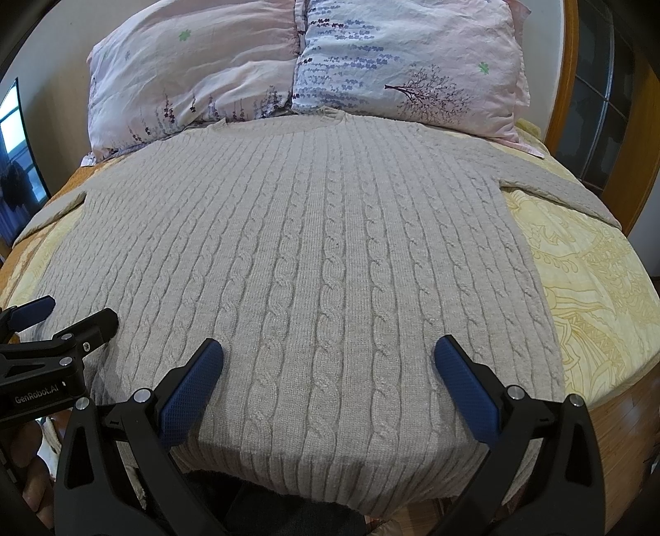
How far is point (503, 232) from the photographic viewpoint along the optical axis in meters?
0.16

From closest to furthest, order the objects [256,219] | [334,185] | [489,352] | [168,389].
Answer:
[168,389] < [489,352] < [256,219] < [334,185]

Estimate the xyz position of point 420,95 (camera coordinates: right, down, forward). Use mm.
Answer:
(140, -265, 306)

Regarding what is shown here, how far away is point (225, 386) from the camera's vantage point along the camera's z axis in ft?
0.32

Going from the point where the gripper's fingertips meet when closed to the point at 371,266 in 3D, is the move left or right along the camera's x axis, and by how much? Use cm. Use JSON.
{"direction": "right", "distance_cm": 2.3}

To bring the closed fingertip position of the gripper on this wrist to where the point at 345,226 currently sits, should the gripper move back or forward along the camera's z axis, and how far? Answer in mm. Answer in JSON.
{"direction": "forward", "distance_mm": 38}

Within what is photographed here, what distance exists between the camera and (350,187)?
0.662ft

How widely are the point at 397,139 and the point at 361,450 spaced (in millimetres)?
315

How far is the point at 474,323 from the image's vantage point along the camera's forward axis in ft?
0.38

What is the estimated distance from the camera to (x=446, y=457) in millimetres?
76

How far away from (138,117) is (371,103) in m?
0.43

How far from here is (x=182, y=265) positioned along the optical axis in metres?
0.15

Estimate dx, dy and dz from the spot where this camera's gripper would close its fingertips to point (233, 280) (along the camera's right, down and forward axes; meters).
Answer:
(-0.056, -0.030, 0.009)

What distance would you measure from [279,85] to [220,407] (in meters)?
0.45

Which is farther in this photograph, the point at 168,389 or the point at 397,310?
the point at 397,310

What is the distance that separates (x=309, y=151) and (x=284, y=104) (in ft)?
0.65

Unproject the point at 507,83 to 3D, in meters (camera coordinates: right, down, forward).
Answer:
(0.310, -0.320, 0.269)

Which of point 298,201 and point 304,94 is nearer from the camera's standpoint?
point 298,201

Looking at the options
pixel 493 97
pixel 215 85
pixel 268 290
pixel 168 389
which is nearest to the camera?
pixel 168 389

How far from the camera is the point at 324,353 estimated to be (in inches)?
4.33

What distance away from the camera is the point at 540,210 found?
7.85 inches

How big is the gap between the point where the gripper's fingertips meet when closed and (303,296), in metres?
0.03

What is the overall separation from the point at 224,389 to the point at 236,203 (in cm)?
14.4

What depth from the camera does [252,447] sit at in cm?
8.2

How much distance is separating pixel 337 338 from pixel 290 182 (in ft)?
0.48

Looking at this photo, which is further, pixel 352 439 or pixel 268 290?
pixel 268 290

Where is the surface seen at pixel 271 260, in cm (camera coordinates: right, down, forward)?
(-3.4, -0.5, 14.8)
